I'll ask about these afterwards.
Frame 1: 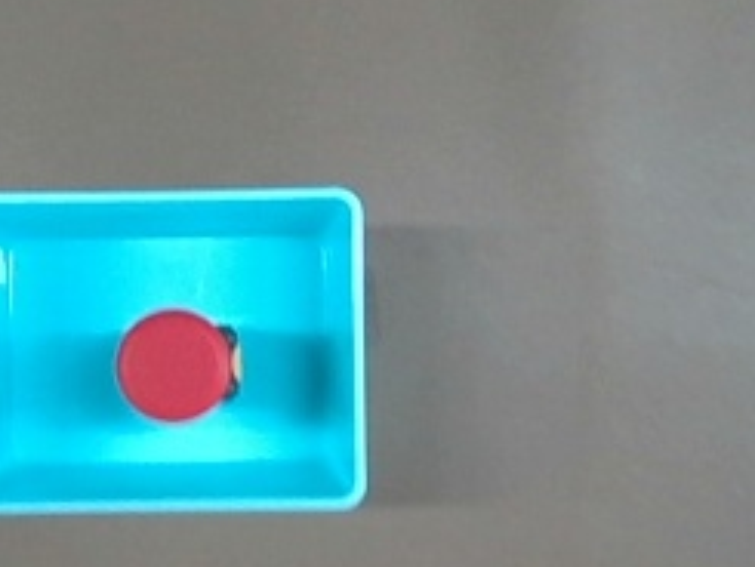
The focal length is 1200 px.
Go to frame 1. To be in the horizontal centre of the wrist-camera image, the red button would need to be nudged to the right.
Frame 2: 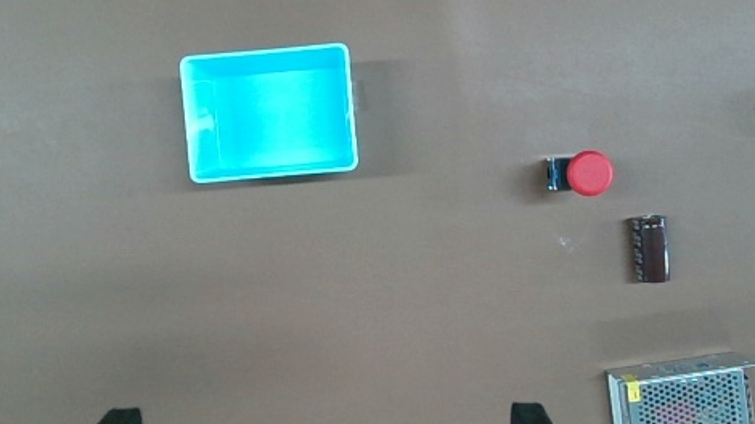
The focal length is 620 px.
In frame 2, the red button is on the right.
